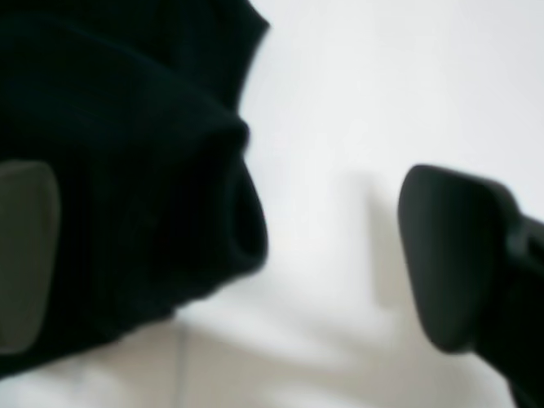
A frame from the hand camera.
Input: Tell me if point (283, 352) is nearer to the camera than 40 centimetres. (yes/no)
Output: Yes.
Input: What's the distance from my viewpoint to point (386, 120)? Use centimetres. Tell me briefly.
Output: About 15.3 centimetres.
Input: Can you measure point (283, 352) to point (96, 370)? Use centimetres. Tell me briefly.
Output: Approximately 8.5 centimetres.
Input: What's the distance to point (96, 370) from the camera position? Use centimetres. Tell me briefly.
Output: Estimated at 18.2 centimetres.
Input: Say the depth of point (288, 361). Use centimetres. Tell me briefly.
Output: About 15.7 centimetres from the camera.
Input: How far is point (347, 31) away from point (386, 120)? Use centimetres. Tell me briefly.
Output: Just about 3.4 centimetres.
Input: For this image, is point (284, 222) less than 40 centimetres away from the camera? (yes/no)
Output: Yes.
